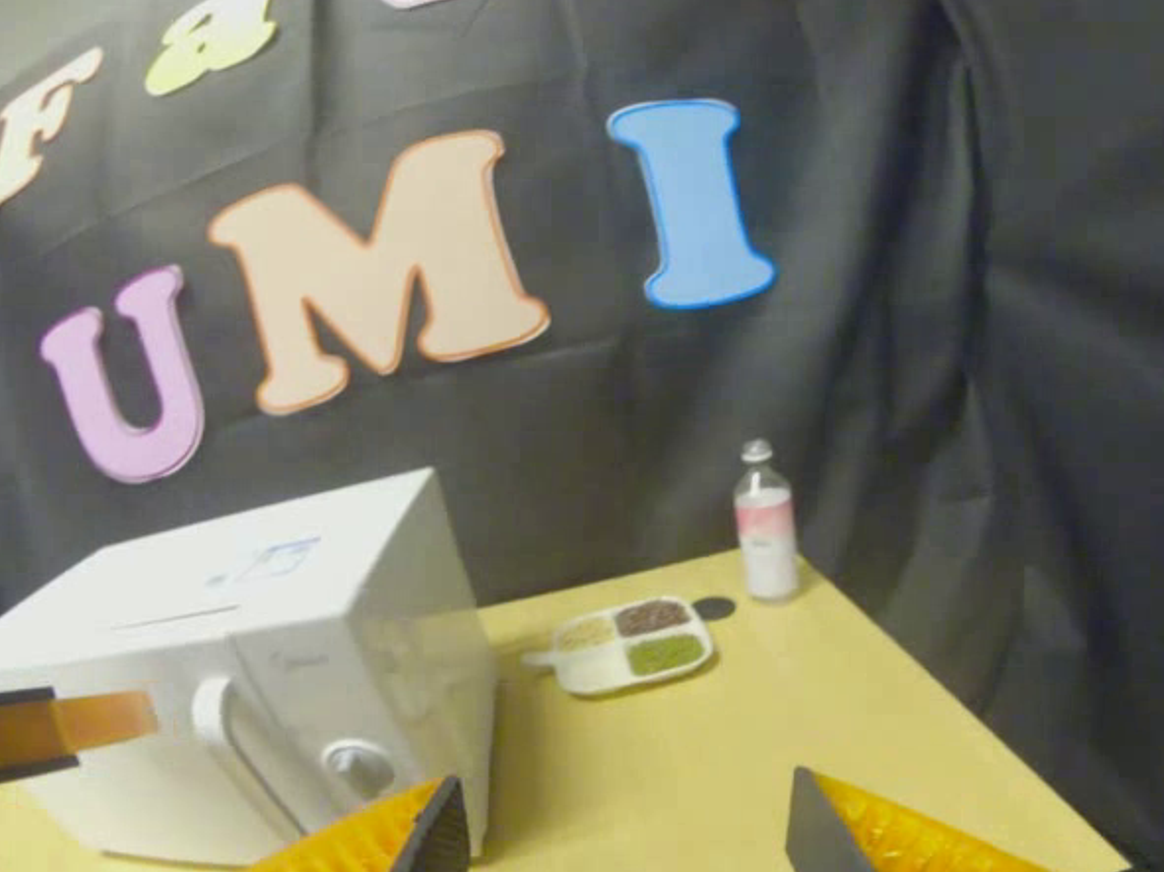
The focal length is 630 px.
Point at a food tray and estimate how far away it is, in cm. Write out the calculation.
Position in the image: (633, 644)
Opposite edges: (548, 668), (708, 627)
Apparent size = √((708 - 548)² + (668 - 627)²) = 165 px
Physical size ≈ 17.0 cm
Distance from the camera = focal length × physical size / apparent size = 630 × 17.0 / 165 = 64.9 cm
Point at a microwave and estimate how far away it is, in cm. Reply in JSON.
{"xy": [241, 668], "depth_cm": 30.1}
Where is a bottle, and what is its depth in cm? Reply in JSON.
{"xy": [763, 522], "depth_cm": 62.0}
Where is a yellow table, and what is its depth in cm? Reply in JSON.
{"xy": [713, 845], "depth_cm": 37.4}
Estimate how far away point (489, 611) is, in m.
0.78
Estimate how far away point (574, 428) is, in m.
0.72
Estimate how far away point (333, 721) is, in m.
0.32
